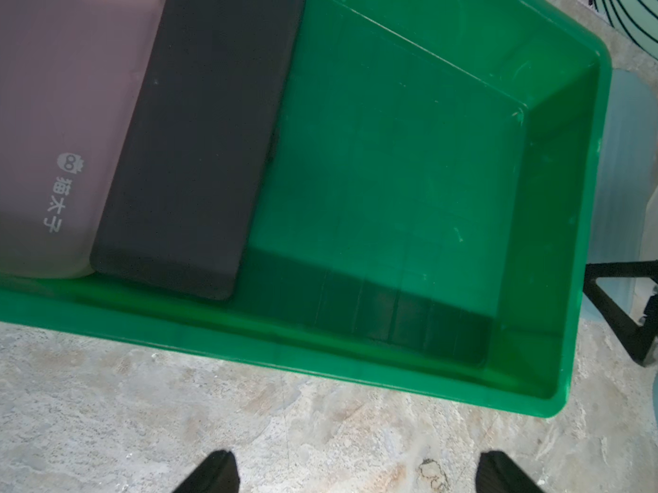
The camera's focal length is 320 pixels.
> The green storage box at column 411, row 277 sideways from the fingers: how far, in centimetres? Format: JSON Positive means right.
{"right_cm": 3.9}
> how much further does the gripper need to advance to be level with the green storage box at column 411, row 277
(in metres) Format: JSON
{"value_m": 0.149}
